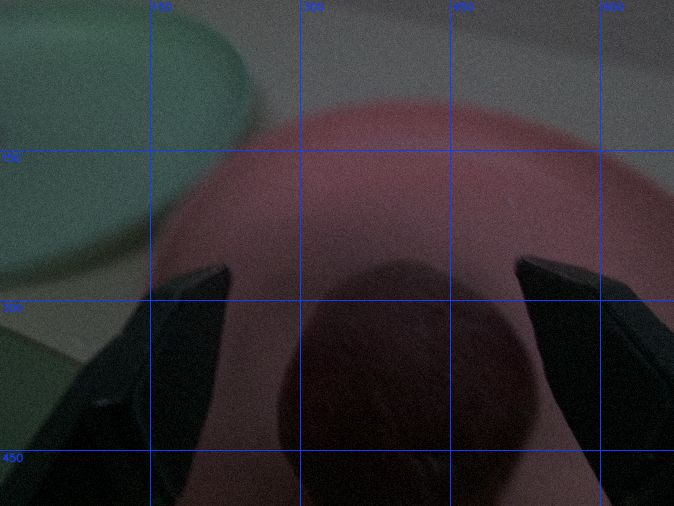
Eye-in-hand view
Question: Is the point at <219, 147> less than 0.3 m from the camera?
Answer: yes

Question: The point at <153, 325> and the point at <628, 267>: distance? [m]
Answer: About 0.163 m, straight-line.

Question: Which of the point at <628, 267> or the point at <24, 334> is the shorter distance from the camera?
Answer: The point at <24, 334>, by the look of it.

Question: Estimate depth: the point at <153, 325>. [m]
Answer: The point at <153, 325> sits about 0.068 m away.

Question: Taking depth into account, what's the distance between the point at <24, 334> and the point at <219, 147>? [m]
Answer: Around 0.096 m, point to point.

